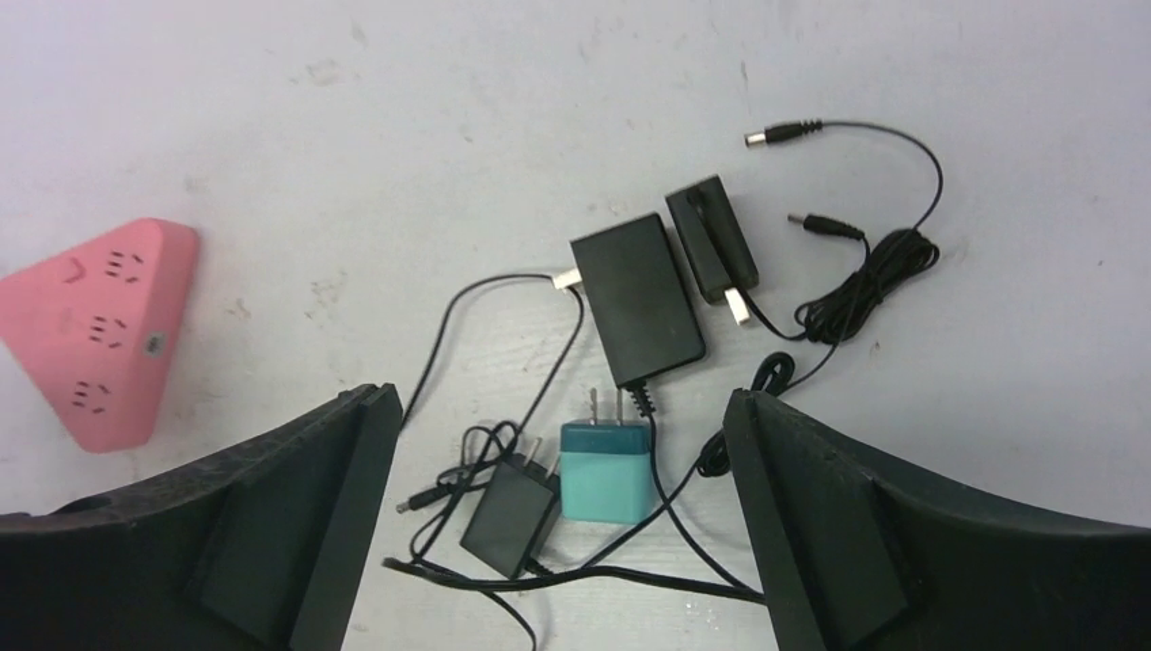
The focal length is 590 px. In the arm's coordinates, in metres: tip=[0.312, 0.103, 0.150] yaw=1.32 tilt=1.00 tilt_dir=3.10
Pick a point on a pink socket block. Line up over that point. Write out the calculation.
Pink socket block: at (94, 304)
Spot straight below the gripper: (658, 388)
Error right in the picture ≈ -0.347 m
Error up in the picture ≈ 0.052 m
Picture right, in the arm's axes = (cos(yaw), sin(yaw)) = (cos(1.32), sin(1.32)) = (0.248, 0.969)
Picture up, in the arm's axes = (-sin(yaw), cos(yaw)) = (-0.969, 0.248)
Move = error right * picture right + error up * picture up = -0.347 * (0.248, 0.969) + 0.052 * (-0.969, 0.248) = (-0.136, -0.323) m
New position = tip + move = (0.312, 0.103) + (-0.136, -0.323) = (0.176, -0.220) m
Length of the move = sqrt((-0.136)^2 + (-0.323)^2) = 0.350 m
Lined up to begin with (within 0.02 m)? 0.350 >= 0.02, so no
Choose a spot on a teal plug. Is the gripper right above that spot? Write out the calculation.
Teal plug: at (606, 448)
Spot straight below the gripper: (658, 388)
Error right in the picture ≈ -0.020 m
Error up in the picture ≈ -0.027 m
Picture right, in the arm's axes = (cos(yaw), sin(yaw)) = (cos(1.32), sin(1.32)) = (0.248, 0.969)
Picture up, in the arm's axes = (-sin(yaw), cos(yaw)) = (-0.969, 0.248)
Move = error right * picture right + error up * picture up = -0.020 * (0.248, 0.969) + (-0.027) * (-0.969, 0.248) = (0.021, -0.026) m
New position = tip + move = (0.312, 0.103) + (0.021, -0.026) = (0.333, 0.077) m
Length of the move = sqrt(0.021^2 + (-0.026)^2) = 0.033 m
Lined up (within 0.02 m)? 0.033 >= 0.02, so no
